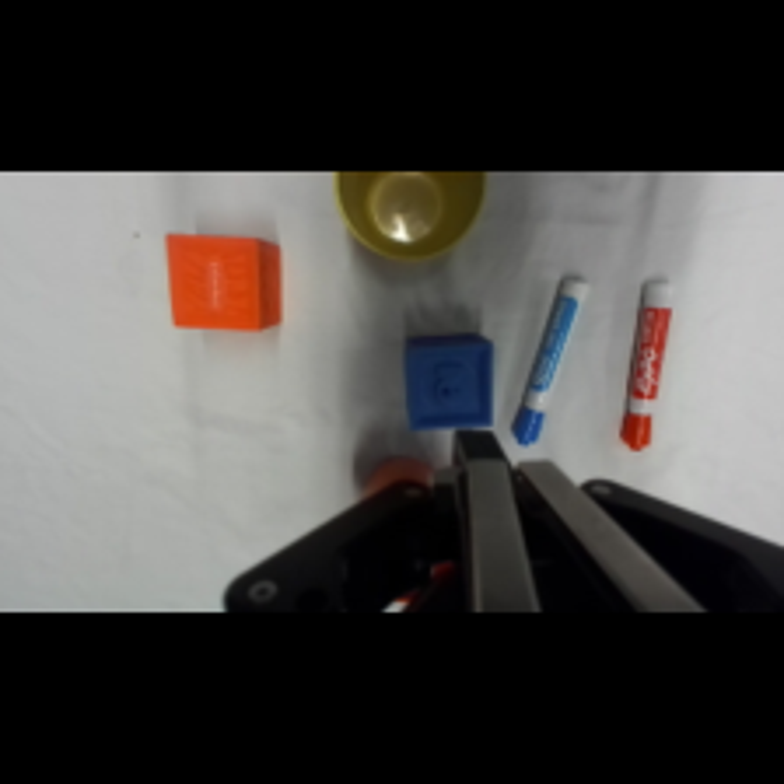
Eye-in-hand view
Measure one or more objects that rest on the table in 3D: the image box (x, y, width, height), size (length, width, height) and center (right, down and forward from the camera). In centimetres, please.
1. orange block: [168, 234, 116, 95]; [6.0, 5.4, 5.2]; [-10.8, -7.4, 29.1] cm

